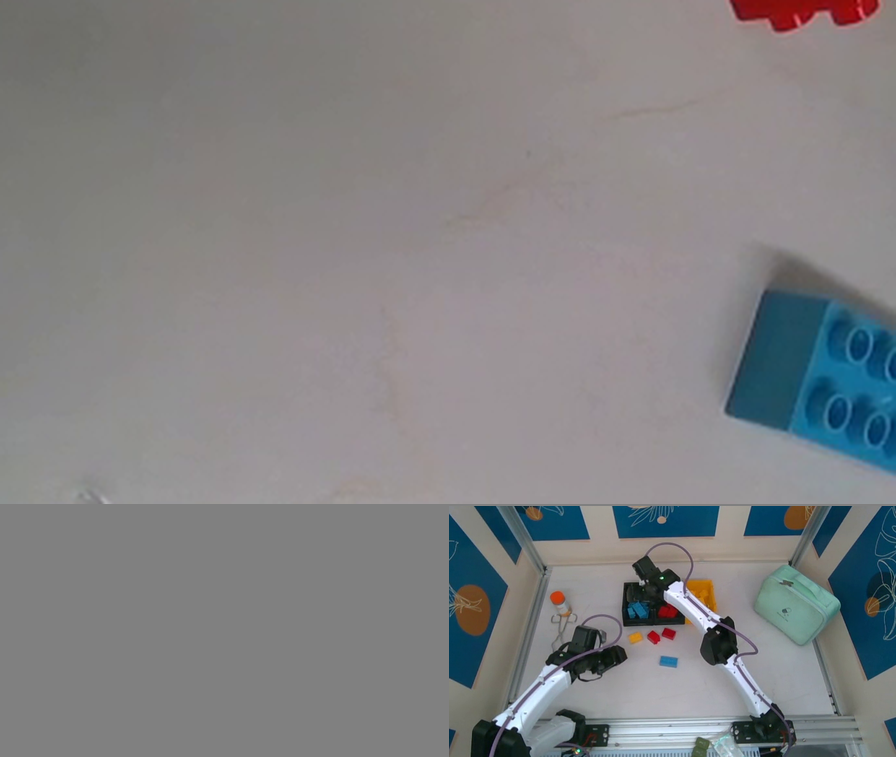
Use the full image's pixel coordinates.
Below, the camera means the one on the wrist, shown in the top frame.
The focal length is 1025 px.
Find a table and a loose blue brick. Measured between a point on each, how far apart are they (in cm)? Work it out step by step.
Table: pixel (136, 232), depth ≈ 16.2 cm
Loose blue brick: pixel (853, 388), depth ≈ 23.7 cm
Difference in the image plane ≈ 14.7 cm
Depth difference = 23.7 - 16.2 = 7.5 cm
Distance = √(difference in the image plane² + depth difference²) = √(14.7² + 7.5²) = 16.5 cm
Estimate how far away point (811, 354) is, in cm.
22.7
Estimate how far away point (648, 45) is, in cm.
21.2
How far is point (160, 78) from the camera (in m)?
0.161
